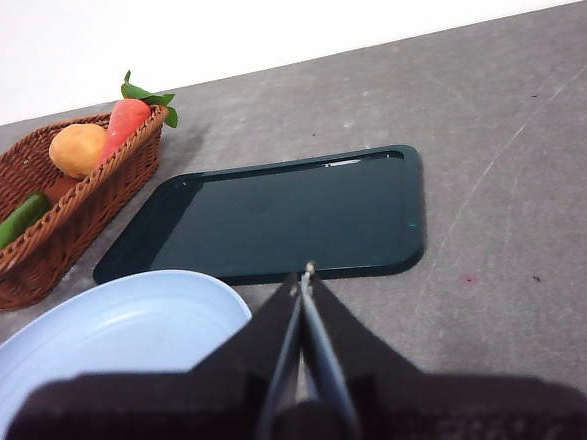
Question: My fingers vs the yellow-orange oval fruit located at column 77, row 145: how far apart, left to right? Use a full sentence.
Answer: The left/right displacement of the yellow-orange oval fruit located at column 77, row 145 relative to the tool tip is 23.9 centimeters left.

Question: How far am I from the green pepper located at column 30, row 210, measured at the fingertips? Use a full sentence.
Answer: Right now, the green pepper located at column 30, row 210 is 39.3 centimeters from the gripper tips.

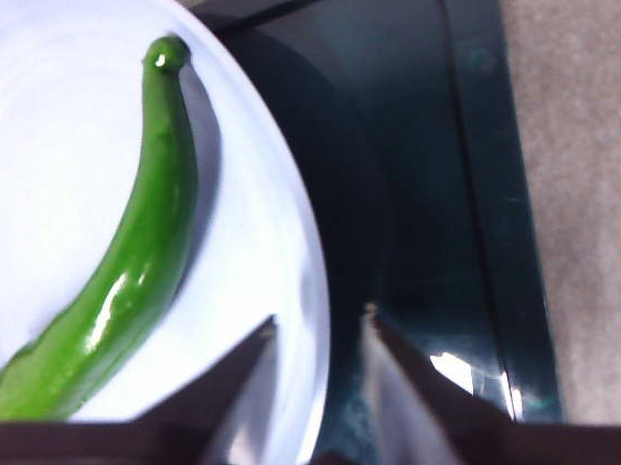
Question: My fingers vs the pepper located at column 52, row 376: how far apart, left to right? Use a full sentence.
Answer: The left/right displacement of the pepper located at column 52, row 376 relative to the tool tip is 8.3 centimeters left.

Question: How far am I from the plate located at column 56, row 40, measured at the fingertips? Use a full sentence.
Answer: Right now, the plate located at column 56, row 40 is 12.8 centimeters from the gripper tips.

